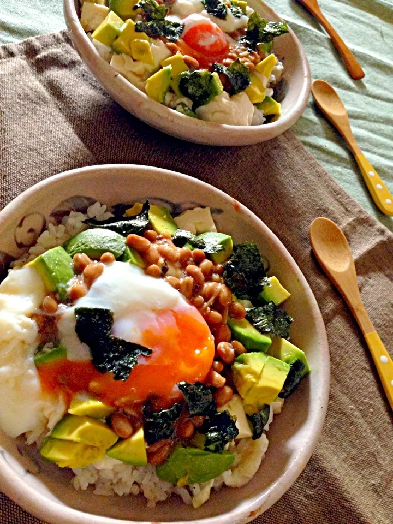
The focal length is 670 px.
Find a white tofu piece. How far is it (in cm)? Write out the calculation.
Location: (196, 220)
Edges: (173, 219), (213, 221)
Apparent span = √((213 - 173)² + (221 - 219)²) = 40 px
Physical span ≈ 2.2 cm
Depth = focal length × physical span / apparent span = 670 × 2.2 / 40 = 36.9 cm
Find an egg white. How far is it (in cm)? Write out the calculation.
Location: (123, 304)
Edges: (59, 333), (169, 284)
Apparent span = √((169 - 59)² + (333 - 284)²) = 120 px
Physical span ≈ 5.8 cm
Depth = focal length × physical span / apparent span = 670 × 5.8 / 120 = 32.4 cm
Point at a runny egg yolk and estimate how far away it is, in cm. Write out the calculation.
Location: (150, 373)
Edges: (43, 389), (212, 341)
Apparent span = √((212 - 43)² + (389 - 341)²) = 176 px
Physical span ≈ 8.3 cm
Depth = focal length × physical span / apparent span = 670 × 8.3 / 176 = 31.6 cm
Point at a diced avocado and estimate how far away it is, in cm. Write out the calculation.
Location: (194, 465)
Edges: (155, 470), (234, 459)
Apparent span = √((234 - 155)² + (470 - 459)²) = 80 px
Physical span ≈ 3.7 cm
Depth = focal length × physical span / apparent span = 670 × 3.7 / 80 = 31.0 cm
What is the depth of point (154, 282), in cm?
33.1
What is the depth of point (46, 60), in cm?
43.9
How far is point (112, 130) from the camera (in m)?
0.421
